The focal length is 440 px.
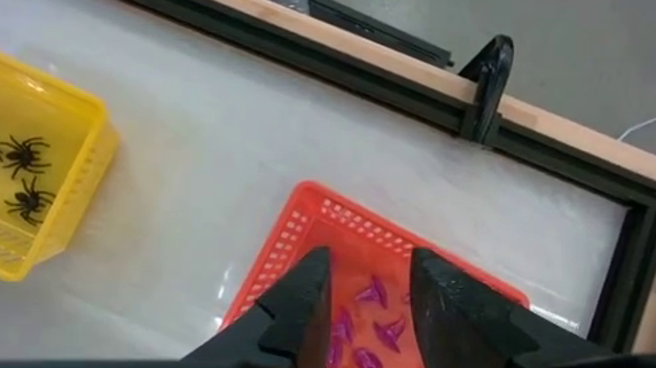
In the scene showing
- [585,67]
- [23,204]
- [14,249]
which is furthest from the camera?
[585,67]

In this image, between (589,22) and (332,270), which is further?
(589,22)

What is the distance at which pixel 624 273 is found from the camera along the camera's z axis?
29.3cm

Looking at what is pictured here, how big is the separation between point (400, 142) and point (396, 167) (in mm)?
19

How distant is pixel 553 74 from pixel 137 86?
1.17 metres

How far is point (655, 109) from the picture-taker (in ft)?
3.85

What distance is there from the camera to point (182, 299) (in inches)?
11.67

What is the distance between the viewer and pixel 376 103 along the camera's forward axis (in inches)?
12.39

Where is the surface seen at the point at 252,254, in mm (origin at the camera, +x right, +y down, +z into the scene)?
(-52, 49, 301)

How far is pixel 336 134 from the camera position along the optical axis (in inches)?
12.29

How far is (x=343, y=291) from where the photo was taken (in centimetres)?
29.7

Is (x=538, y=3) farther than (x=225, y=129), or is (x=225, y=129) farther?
(x=538, y=3)

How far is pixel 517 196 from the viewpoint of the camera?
311mm

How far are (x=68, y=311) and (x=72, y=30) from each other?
0.20 m

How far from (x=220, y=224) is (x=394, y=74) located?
158 mm

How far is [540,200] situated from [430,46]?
948 mm

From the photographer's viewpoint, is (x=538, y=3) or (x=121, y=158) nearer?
(x=121, y=158)

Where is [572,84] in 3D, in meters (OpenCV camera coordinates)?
(0.670, -0.271, 1.179)

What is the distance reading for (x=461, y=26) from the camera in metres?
1.20

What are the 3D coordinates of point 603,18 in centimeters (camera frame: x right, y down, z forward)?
(77.0, -46.4, 120.4)

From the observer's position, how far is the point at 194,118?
31.1 centimetres

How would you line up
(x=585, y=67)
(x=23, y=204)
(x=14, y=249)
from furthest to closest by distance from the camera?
(x=585, y=67)
(x=23, y=204)
(x=14, y=249)

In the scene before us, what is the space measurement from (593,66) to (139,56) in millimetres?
1251
